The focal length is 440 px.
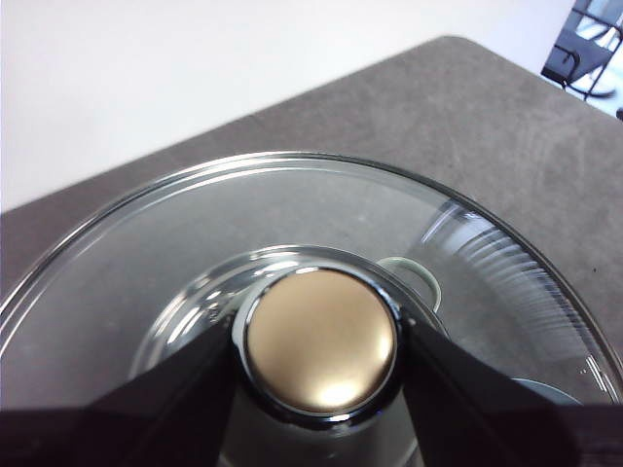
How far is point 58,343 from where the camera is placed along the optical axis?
0.166 meters

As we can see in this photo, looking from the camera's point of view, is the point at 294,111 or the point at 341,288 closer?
the point at 341,288

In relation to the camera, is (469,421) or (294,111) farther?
(294,111)

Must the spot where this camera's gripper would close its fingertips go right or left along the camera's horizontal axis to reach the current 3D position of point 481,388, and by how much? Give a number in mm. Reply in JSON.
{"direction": "right", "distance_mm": 31}

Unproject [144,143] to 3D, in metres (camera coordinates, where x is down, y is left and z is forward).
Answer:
(-0.132, 0.253, 0.647)

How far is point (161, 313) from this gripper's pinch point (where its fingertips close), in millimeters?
85

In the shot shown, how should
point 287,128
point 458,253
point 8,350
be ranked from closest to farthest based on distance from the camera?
point 8,350
point 458,253
point 287,128

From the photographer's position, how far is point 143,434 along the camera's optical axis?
6.9cm

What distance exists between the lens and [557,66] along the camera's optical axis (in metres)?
1.618

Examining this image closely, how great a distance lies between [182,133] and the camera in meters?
0.681

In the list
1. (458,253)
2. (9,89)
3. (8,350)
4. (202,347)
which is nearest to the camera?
(202,347)

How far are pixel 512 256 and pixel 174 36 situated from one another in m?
0.536

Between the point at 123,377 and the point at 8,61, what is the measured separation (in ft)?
1.467

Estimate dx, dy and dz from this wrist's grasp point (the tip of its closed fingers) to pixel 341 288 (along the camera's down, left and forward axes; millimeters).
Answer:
(-13, -6, -23)

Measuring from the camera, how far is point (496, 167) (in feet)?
2.306

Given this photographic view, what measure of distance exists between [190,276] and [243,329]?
9.7 cm

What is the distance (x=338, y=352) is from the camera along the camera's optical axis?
0.101 meters

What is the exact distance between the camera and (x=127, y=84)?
1.869ft

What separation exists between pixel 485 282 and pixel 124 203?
15.1 centimetres

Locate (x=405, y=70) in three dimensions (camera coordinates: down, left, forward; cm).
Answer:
(-32.2, -17.1, 87.2)

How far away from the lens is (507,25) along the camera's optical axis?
1.135 meters

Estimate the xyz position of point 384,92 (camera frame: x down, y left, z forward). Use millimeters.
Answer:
(-260, -121, 816)

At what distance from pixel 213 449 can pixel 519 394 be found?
0.218ft

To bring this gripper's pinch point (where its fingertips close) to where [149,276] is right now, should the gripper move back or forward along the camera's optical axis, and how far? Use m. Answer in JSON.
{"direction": "forward", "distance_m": 0.051}

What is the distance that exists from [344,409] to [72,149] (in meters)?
0.601

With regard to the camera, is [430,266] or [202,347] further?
[430,266]

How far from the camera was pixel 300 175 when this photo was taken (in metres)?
0.211
